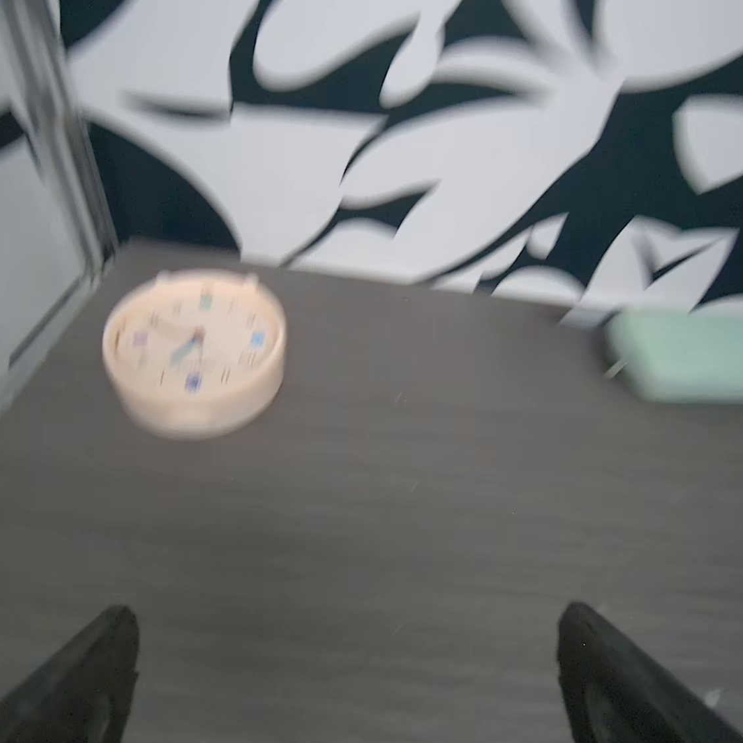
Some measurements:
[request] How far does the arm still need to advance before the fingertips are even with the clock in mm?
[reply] around 250 millimetres
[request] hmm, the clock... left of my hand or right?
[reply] left
